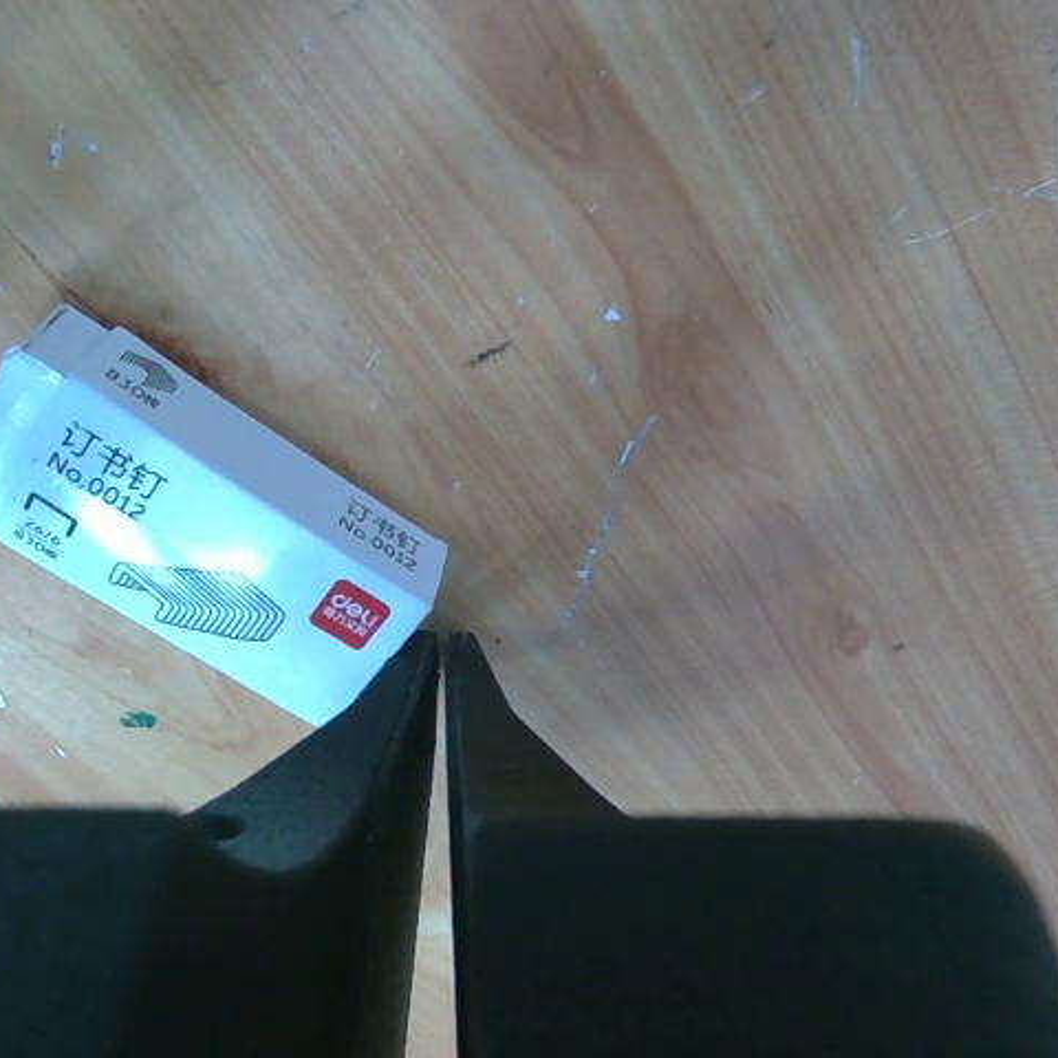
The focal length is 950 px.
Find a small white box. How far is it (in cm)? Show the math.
Location: (126, 479)
Edges: (128, 616), (257, 421)
Apparent size = √((257 - 128)² + (616 - 421)²) = 234 px
True size ≈ 3.1 cm
Depth = focal length × true size / apparent size = 950 × 3.1 / 234 = 12.6 cm
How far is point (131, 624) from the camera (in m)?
0.15
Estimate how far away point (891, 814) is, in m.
0.17
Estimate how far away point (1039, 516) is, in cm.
13.7
